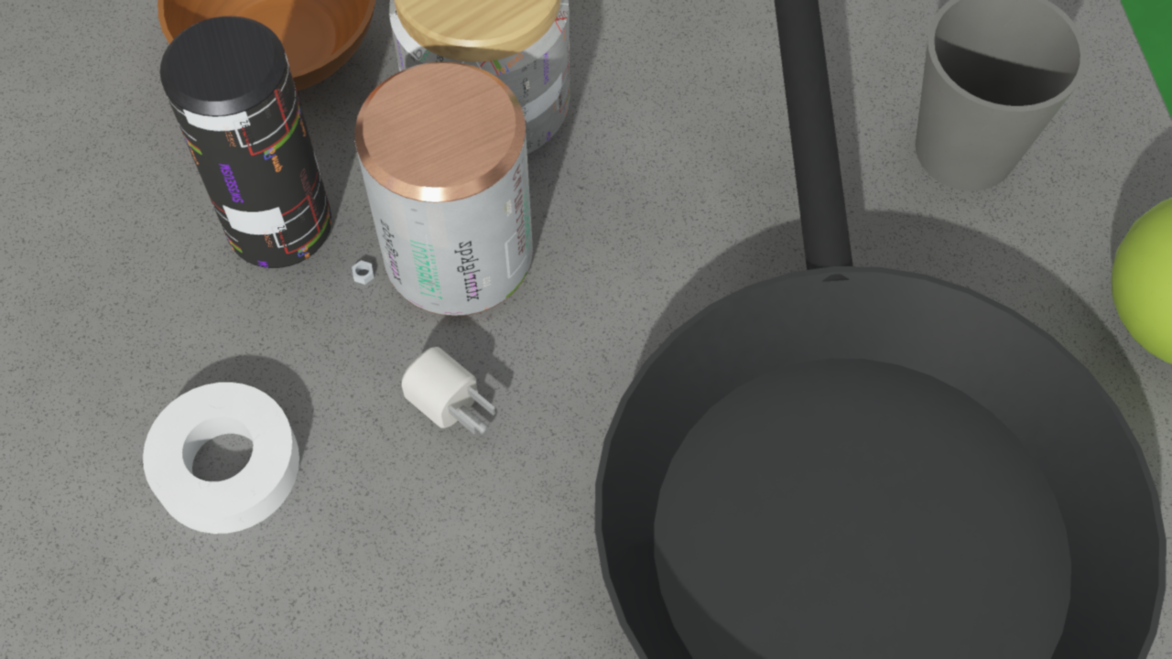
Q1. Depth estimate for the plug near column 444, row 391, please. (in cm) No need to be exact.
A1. 64cm

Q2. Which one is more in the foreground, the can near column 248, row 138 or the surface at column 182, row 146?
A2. the can near column 248, row 138

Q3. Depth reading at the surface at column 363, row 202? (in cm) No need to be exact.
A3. 73cm

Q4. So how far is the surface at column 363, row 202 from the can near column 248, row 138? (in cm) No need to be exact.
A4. 12cm

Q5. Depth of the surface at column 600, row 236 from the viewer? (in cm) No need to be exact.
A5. 72cm

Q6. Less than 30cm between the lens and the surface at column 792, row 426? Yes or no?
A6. no

